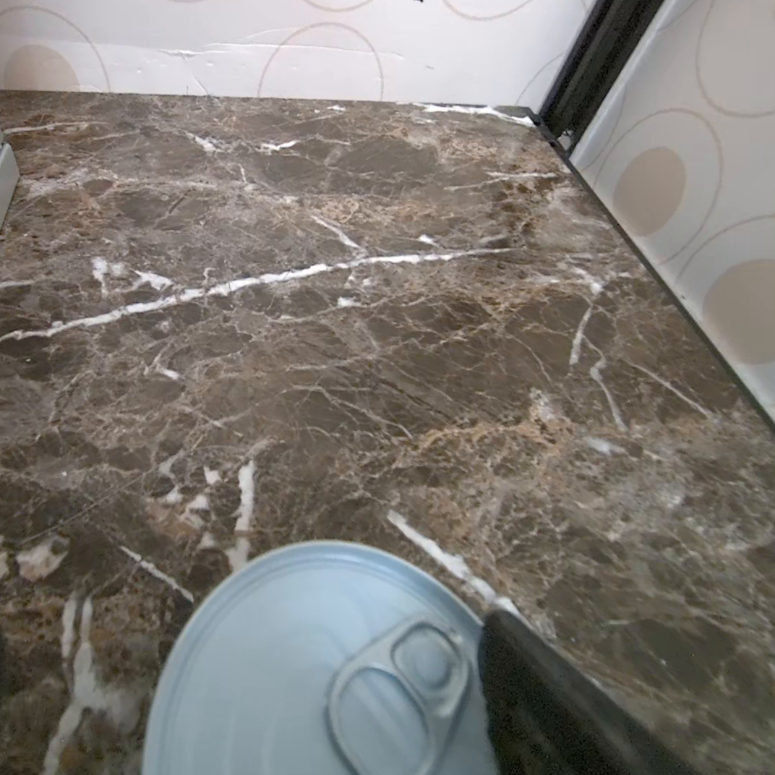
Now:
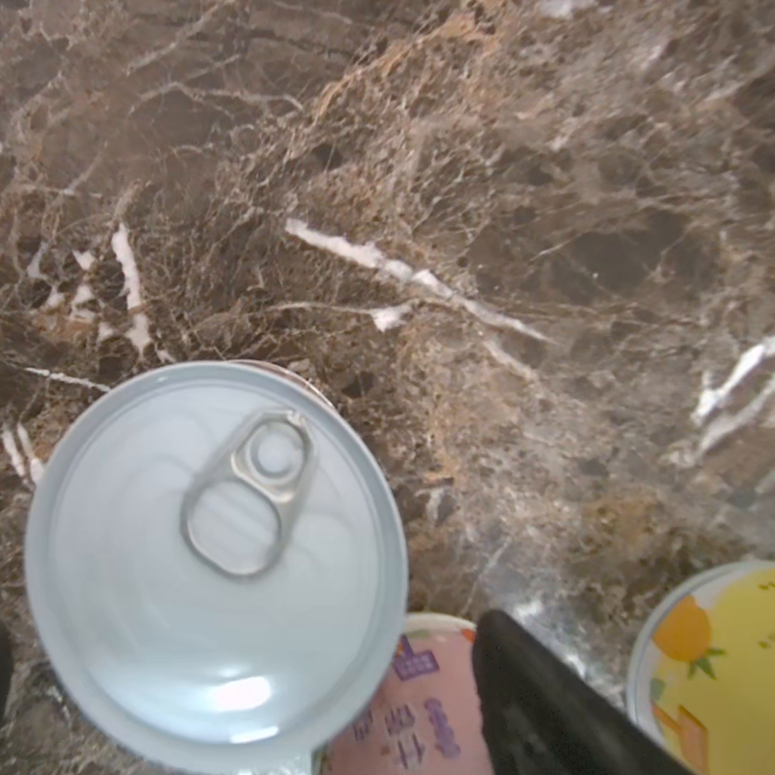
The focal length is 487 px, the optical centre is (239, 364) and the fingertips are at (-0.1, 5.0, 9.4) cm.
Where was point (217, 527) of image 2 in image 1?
[364, 724]
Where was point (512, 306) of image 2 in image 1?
[589, 664]
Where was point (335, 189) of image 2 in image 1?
[432, 502]
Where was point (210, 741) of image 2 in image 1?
out of view
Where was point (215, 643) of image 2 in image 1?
out of view
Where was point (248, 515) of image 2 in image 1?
[398, 722]
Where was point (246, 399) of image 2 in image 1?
[404, 599]
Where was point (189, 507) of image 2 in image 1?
[337, 690]
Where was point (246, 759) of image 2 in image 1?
out of view
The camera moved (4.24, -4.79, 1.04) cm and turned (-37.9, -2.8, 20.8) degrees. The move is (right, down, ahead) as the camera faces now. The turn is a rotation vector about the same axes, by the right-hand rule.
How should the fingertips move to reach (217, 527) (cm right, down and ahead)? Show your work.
Match in image 1: (364, 724)
Lens distortion: small
Without the rotation = (364, 724) rotated by (37.9, 2.8, -20.8) degrees = (413, 302)
Disparity in y = 302 − 527 = -225 px
Pixels from centre = 302 − 364 = -62 px
Depth = (focal length × move down − pixels from centre × move ahead) / disparity = (487 × (-4.79) − (-62) × 1.04) / (-225) = (-2332.73 − (-64.48)) / (-225) = -2268.25 / (-225) = 10.1 cm
Right of the camera ≈ -0.5 cm
Down from the camera ≈ 3.2 cm
Offset = (right, down, depth) − fingertips = (-0.5, 3.2, 10.1) − (-0.1, 5.0, 9.4) = (-0.4, -1.8, 0.7) cm
Would closing now pinch that exact spot? maybe
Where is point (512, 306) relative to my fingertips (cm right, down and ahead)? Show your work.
Match in image 1: (589, 664)
Lens distortion: small, but non-square pixels can throw off triangulation
Depth by eye ≈ 14.7 cm
Right of the camera ≈ 8.2 cm
Down from the camera ≈ -1.6 cm
Offset = (right, down, depth) − fingertips = (8.2, -1.6, 14.7) − (-0.1, 5.0, 9.4) = (8.3, -6.6, 5.3) cm
Would closing now pinch that exact spot? no
